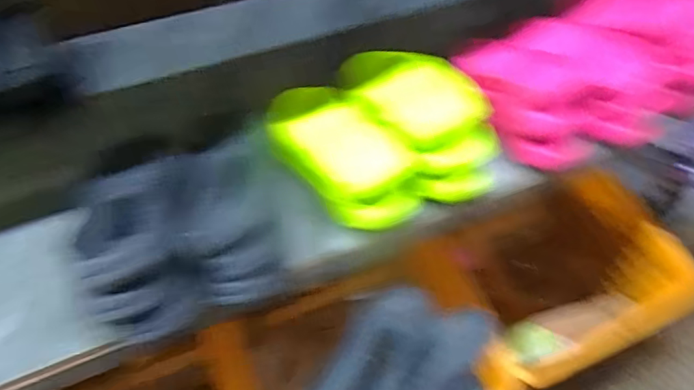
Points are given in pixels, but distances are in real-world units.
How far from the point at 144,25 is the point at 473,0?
2.446 feet

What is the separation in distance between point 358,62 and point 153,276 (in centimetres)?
44.2

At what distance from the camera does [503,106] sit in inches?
24.50

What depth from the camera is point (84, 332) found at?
1.857ft

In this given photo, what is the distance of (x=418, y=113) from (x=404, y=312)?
0.867 ft

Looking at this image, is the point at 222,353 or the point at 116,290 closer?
the point at 116,290

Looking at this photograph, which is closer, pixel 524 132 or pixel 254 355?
pixel 524 132

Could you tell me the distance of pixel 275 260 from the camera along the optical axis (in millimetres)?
526

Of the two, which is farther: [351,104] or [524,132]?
[351,104]

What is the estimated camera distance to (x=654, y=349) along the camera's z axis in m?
1.40

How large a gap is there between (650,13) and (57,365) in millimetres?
845

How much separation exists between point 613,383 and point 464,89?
1.15 meters

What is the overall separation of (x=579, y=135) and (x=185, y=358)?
111.1cm

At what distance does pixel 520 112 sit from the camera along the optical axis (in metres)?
0.60

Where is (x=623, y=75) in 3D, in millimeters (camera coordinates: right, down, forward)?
(355, -154, 594)

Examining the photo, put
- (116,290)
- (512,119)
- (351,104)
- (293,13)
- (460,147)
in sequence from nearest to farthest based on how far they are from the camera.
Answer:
(116,290) < (460,147) < (512,119) < (351,104) < (293,13)

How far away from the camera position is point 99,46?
1204 millimetres

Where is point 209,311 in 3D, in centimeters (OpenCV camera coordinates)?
(-14.3, 12.3, 55.9)

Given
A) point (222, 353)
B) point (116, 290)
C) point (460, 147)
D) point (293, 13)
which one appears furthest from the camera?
point (222, 353)

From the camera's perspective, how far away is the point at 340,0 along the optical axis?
3.923ft

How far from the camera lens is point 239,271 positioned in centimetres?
52.6

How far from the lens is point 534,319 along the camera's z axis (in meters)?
1.28

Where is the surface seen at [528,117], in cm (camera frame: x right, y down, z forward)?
(22.4, -9.6, 58.7)
